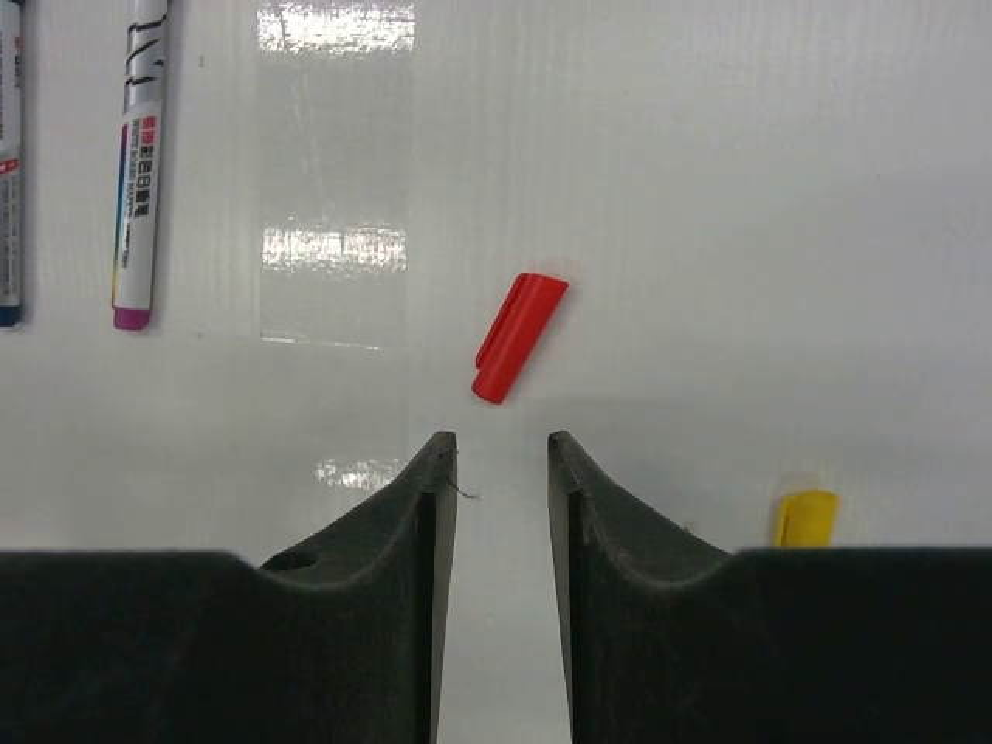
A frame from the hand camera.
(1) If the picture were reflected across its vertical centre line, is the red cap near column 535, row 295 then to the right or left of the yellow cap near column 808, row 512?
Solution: right
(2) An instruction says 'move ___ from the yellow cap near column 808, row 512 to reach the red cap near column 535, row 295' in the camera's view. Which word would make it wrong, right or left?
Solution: right
